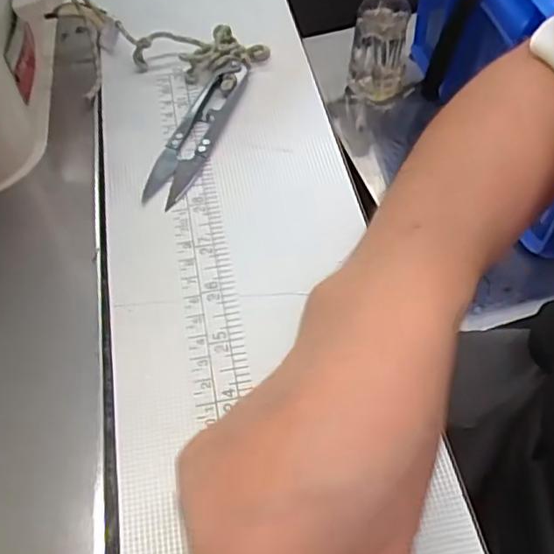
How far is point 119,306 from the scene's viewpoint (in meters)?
0.26

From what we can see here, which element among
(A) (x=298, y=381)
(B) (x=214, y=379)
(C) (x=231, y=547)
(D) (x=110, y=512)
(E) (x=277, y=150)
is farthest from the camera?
(E) (x=277, y=150)

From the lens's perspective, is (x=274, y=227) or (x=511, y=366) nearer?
(x=274, y=227)

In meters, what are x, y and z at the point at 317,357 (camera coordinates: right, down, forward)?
(0.011, 0.023, 0.176)

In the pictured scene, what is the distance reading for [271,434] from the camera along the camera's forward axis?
0.17 meters

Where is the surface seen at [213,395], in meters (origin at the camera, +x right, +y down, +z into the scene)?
(-0.025, 0.046, 0.239)

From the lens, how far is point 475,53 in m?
0.64

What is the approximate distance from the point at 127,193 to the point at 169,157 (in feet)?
0.10

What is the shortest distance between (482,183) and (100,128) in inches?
7.86

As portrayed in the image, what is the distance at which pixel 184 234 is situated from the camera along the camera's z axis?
28.6 cm

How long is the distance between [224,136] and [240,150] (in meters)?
0.01

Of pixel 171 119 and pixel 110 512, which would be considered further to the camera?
pixel 171 119

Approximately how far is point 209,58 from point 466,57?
40.1 centimetres

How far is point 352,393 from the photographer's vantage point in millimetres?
164

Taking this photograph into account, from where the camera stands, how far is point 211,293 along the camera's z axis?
0.871 ft

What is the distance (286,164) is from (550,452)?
0.657 ft

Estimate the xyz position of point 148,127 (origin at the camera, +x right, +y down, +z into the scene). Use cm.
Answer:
(-6.9, -8.0, 32.8)

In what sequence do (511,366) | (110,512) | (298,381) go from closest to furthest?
(298,381) < (110,512) < (511,366)

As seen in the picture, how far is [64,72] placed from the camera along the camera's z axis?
0.36 meters

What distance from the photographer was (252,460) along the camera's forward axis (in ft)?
0.53

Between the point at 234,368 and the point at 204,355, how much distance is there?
13 mm

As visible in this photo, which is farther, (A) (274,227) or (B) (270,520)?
(A) (274,227)

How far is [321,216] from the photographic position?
0.974 ft
